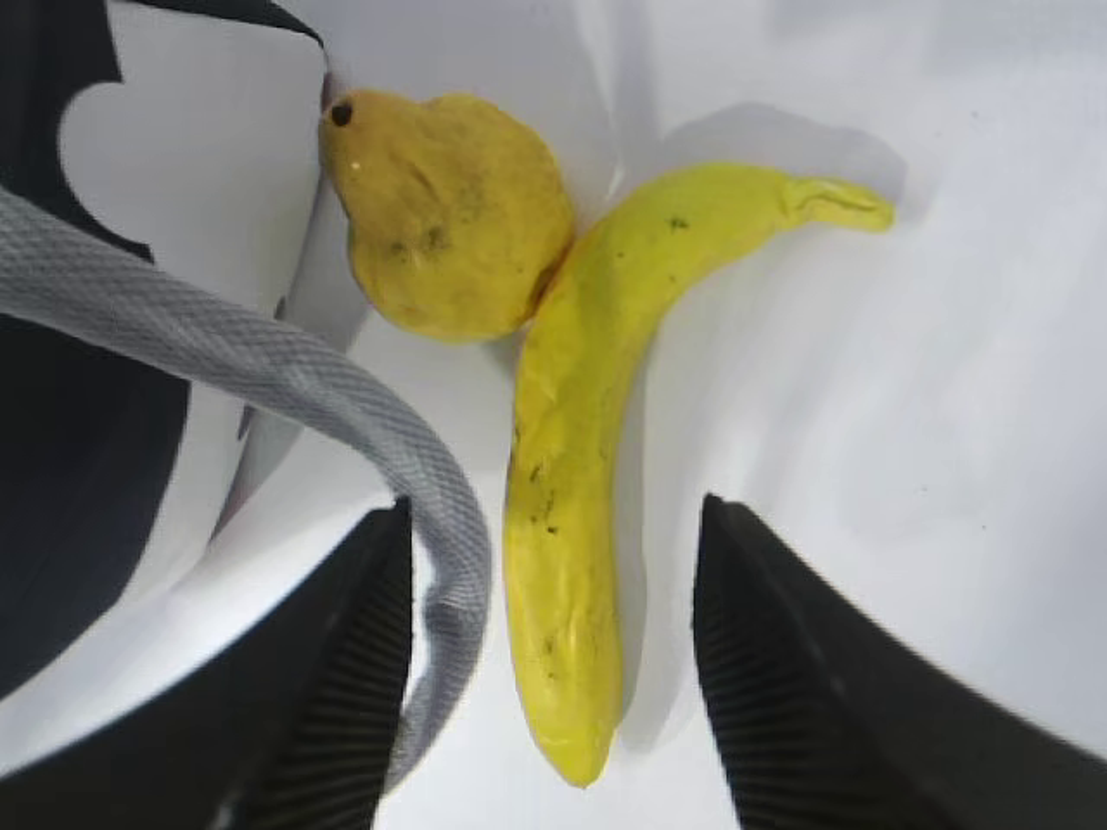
| the pear span across (mm) | 64 |
| real distance the banana at (580, 486) to the pear at (454, 215) (mm) | 83 |
| depth to the pear (mm) | 229 |
